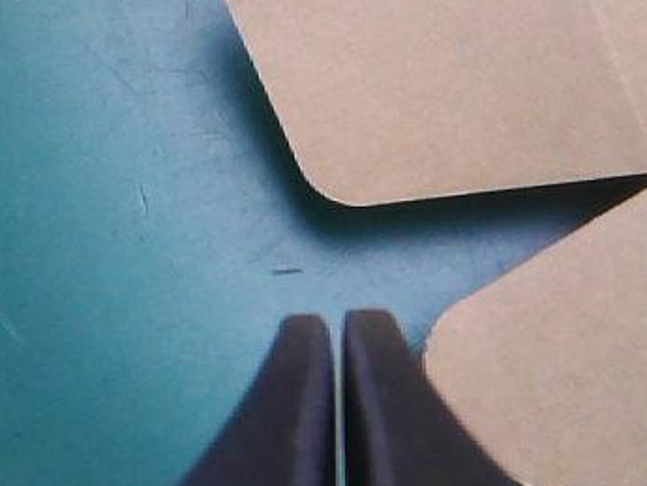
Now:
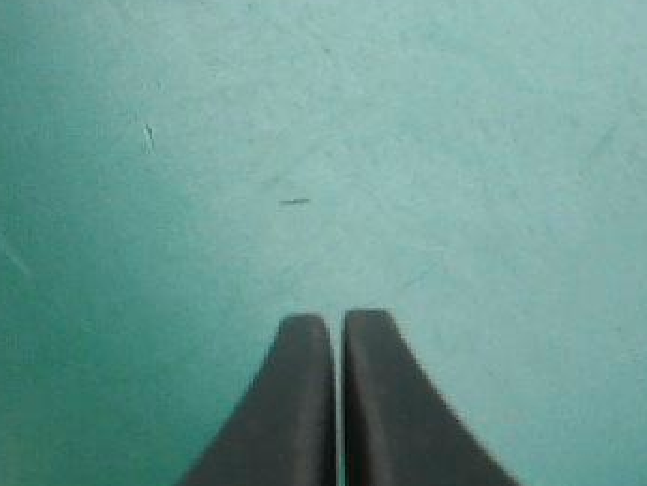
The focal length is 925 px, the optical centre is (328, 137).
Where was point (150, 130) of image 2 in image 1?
[145, 198]
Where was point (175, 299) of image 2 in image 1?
[165, 368]
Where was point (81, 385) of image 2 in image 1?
[69, 454]
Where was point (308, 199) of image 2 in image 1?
[299, 269]
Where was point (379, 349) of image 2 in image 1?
on the gripper
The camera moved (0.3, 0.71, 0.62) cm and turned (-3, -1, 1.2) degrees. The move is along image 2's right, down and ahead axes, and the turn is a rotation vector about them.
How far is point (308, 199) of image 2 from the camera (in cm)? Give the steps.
Same point in image 1: (299, 269)
Lens distortion: small
Corrected for the turn = (299, 269) rotated by (3, 1, -1.2) degrees = (318, 220)
Parallax in y = 220 - 199 = 21 px
Pixels from centre = 220 - 137 = 83 px
Depth = (focal length × move down - pixels from centre × move ahead) / parallax = (925 × 0.71 - 83 × 0.62) / 21 = (656.75 - 51.46) / 21 = 605.29 / 21 = 28.8 cm
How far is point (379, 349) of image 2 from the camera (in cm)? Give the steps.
Same point in image 1: it moves with the camera, so can't triangulate
Estimated depth ≈ 10.3 cm
